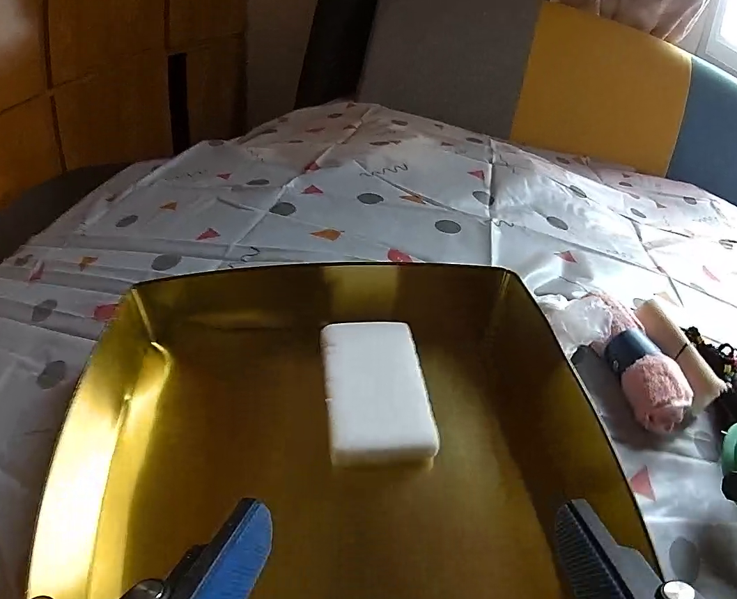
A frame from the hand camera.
Let me know the depth of pixel x=309, y=552. A rough figure will do. Answer: roughly 0.18 m
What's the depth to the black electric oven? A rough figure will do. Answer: can't see any black electric oven
Find the gold-lined box and give the pixel. Answer: x=95, y=386
